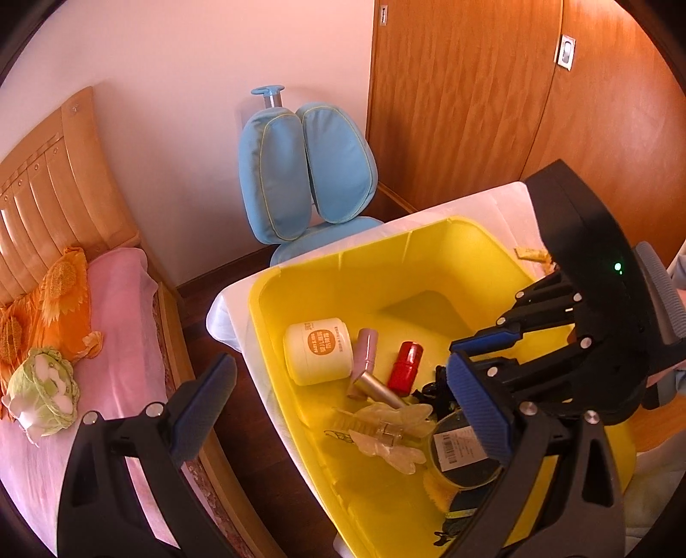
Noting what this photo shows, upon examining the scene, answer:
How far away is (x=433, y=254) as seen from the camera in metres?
0.27

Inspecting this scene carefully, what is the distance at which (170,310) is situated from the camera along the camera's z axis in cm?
89.6

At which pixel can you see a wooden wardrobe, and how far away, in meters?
[472,107], 0.610 meters

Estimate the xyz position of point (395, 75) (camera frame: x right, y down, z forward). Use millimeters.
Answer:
(216, -807, 781)

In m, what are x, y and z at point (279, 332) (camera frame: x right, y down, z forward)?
(-0.052, 0.044, 0.218)

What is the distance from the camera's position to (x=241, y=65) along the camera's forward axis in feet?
2.03

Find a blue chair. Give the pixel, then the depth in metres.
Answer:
(309,172), 0.725 metres

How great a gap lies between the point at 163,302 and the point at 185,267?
29.5 cm

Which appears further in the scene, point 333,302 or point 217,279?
point 217,279

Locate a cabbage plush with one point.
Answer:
(43, 386)

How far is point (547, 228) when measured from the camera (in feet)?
0.20

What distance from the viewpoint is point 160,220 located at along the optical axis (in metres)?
0.86

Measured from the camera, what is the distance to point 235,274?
1234mm

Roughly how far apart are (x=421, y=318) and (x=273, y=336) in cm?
18.0

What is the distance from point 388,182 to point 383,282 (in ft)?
3.34

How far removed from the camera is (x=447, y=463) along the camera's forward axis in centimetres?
15.6

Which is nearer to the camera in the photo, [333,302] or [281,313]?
[281,313]

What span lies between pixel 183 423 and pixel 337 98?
3.835ft

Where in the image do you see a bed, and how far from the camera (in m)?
(124, 326), 0.507 m

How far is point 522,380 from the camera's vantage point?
109 millimetres

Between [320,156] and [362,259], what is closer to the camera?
[362,259]
